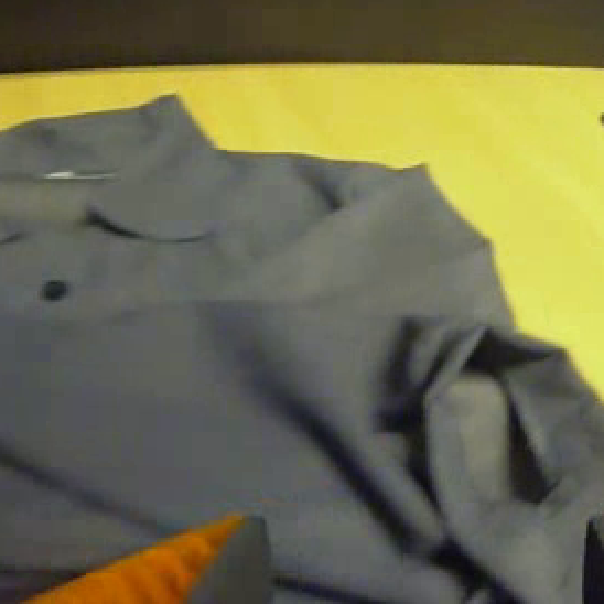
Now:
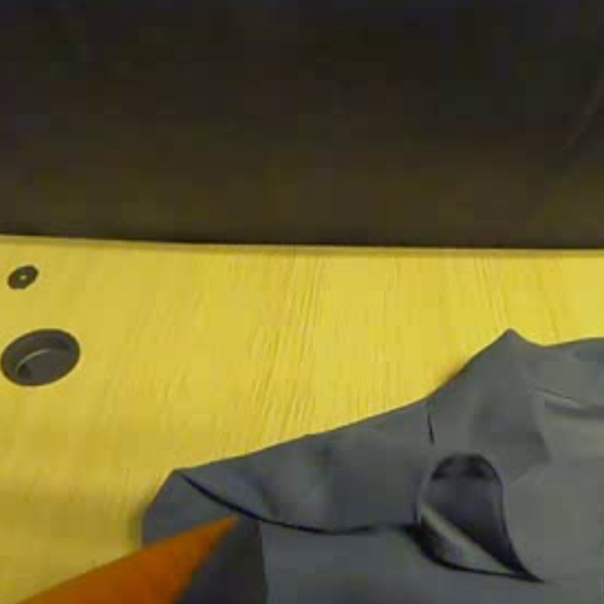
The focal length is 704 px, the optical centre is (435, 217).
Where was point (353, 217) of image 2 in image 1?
out of view
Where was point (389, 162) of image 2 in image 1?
out of view
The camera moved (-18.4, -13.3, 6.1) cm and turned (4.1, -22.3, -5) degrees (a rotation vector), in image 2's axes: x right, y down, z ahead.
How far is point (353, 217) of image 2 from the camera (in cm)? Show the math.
Same point in image 1: out of view, so can't triangulate
Estimated depth ≈ 46.4 cm
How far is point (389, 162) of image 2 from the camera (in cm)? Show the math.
Same point in image 1: out of view, so can't triangulate
Estimated depth ≈ 42.1 cm
